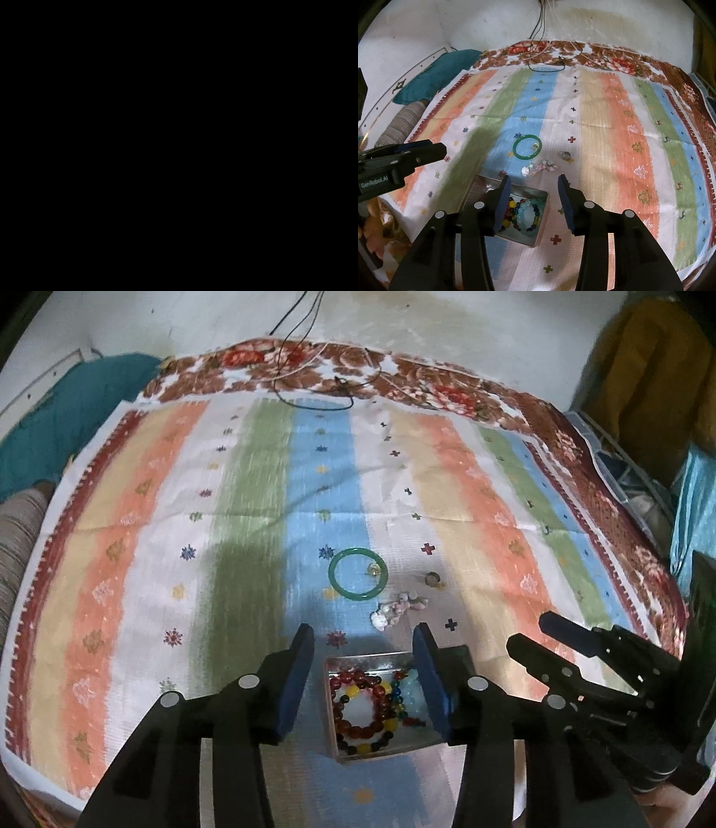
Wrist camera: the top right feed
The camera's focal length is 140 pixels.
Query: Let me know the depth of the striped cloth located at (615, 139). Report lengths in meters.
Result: 0.315 meters.
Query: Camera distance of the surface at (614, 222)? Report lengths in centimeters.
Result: 6.0 centimeters.
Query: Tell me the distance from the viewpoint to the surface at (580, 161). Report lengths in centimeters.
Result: 29.2 centimeters.
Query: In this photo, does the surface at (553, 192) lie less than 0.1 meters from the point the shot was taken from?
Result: No.
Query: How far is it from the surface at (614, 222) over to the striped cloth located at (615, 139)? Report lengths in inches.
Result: 12.1 inches.
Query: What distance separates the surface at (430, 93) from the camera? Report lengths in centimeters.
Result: 55.7 centimeters.
